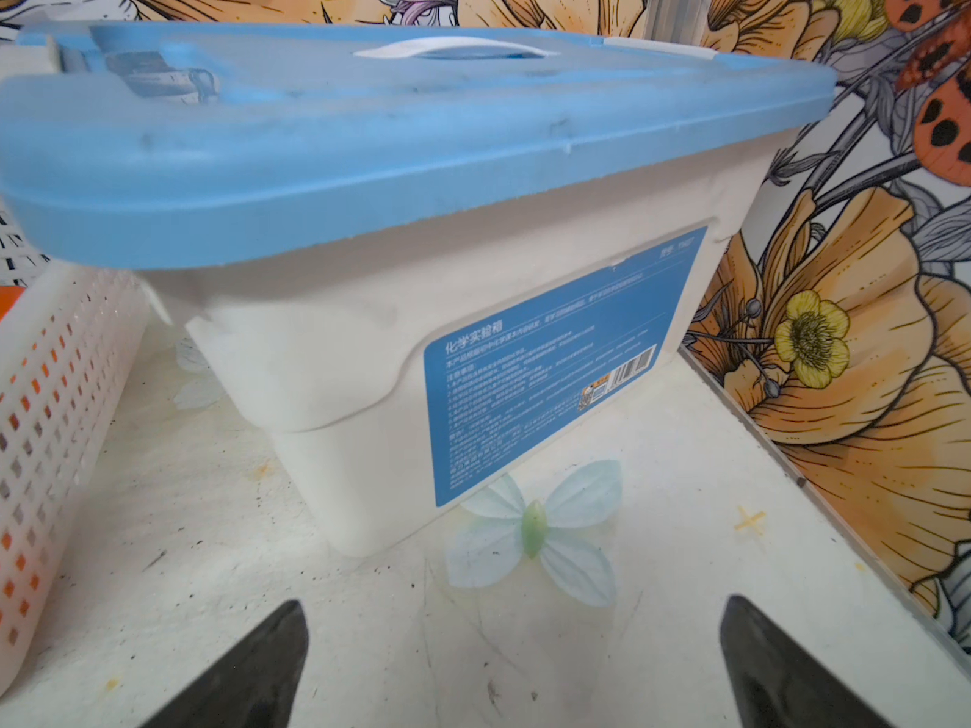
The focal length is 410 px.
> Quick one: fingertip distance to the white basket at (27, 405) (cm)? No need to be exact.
22
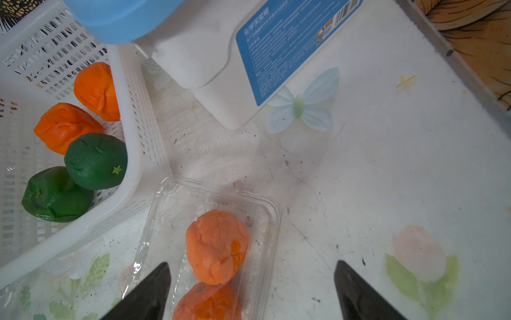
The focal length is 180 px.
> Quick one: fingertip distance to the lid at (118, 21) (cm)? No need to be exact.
13
